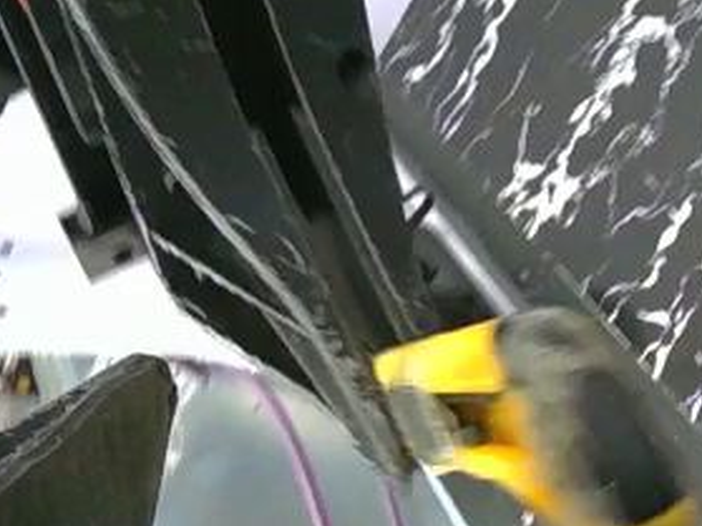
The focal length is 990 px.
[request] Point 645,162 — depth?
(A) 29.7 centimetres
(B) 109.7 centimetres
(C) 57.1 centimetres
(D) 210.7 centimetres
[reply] (C) 57.1 centimetres
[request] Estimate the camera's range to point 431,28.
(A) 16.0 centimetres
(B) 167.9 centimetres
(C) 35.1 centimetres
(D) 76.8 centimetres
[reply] (D) 76.8 centimetres
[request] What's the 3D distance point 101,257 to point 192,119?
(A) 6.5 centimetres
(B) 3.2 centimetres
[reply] (A) 6.5 centimetres
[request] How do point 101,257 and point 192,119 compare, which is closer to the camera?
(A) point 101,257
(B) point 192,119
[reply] (B) point 192,119
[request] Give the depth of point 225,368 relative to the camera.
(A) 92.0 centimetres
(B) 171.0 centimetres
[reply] (A) 92.0 centimetres
